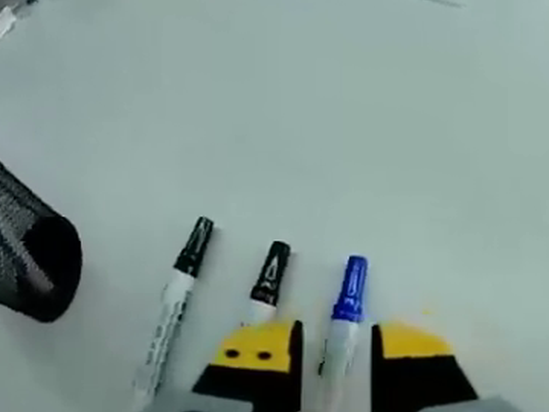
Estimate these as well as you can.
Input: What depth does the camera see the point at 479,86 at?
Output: about 19.5 cm
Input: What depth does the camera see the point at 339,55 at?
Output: about 23.0 cm
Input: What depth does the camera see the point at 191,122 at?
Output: about 22.2 cm
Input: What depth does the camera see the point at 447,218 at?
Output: about 15.8 cm
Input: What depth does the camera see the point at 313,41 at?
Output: about 24.4 cm
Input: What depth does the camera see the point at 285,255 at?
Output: about 15.8 cm
